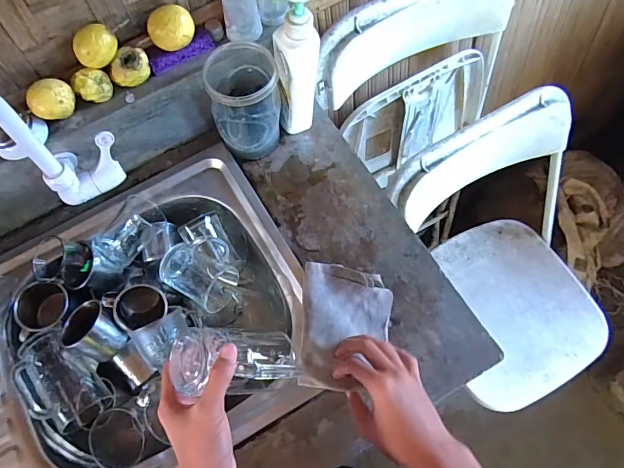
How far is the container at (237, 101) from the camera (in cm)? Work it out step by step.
Edges: (231, 42), (259, 159)
Actual size ~ 17.5 cm
Size in pixels = sqrt((259 - 231)**2 + (159 - 42)**2) = 120 px
Focal length ~ 420 px
Depth = focal length * actual size / size in pixels = 420 * 17.5 / 120 = 61.2 cm
